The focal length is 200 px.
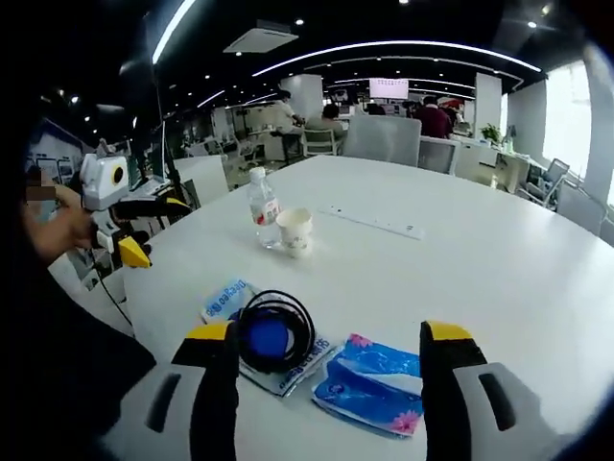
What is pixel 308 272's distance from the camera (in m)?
0.387

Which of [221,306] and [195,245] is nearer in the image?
[221,306]

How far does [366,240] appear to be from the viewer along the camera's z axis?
0.457m

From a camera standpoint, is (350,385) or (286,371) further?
(286,371)

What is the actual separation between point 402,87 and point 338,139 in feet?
4.634

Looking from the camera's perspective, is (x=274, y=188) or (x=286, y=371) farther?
(x=274, y=188)

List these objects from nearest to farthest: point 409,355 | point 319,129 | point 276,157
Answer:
point 409,355 < point 319,129 < point 276,157

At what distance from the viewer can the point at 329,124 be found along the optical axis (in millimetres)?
2625

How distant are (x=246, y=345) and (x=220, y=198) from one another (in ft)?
2.189

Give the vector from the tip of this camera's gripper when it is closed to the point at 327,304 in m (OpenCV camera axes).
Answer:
(-0.004, 0.062, 0.192)

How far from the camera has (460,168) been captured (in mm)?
2323

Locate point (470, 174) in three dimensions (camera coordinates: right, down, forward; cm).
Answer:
(216.7, -87.2, 231.8)

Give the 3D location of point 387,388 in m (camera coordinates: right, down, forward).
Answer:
(0.067, 0.164, 0.160)

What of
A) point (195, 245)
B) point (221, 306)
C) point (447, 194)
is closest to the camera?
point (221, 306)

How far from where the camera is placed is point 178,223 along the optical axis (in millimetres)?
604

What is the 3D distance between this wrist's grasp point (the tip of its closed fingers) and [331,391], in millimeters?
139

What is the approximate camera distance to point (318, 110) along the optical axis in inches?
182.08

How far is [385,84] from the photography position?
246.8cm

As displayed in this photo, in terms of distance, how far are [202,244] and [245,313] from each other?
30.7 cm

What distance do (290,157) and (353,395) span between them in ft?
13.098

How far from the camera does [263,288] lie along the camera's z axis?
1.169 ft

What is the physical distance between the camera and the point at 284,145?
3.595 meters

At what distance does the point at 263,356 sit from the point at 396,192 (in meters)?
0.641

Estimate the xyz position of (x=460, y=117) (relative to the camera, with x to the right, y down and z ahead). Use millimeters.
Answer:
(3436, -2916, 3610)

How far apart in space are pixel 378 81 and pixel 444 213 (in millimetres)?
3084

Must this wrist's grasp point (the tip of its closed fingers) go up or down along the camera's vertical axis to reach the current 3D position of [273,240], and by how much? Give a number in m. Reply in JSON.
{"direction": "up", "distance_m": 0.039}

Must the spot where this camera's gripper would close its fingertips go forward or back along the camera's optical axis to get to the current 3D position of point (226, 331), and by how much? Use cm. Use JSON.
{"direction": "back", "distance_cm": 4.1}
